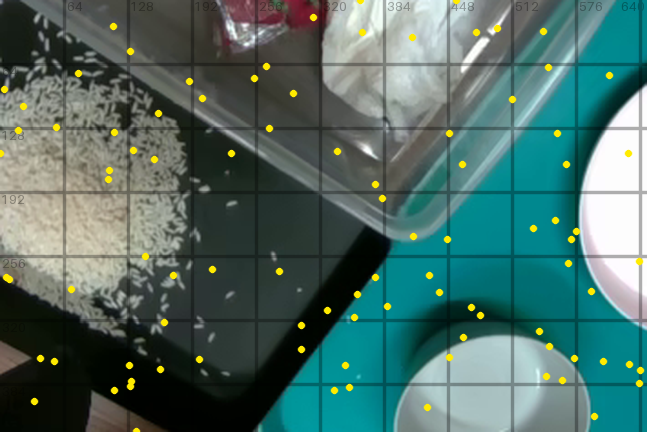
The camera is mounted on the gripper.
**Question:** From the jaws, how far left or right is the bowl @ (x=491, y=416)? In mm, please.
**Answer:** right: 81 millimeters

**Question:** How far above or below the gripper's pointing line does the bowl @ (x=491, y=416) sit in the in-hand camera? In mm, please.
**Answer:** down: 260 millimeters

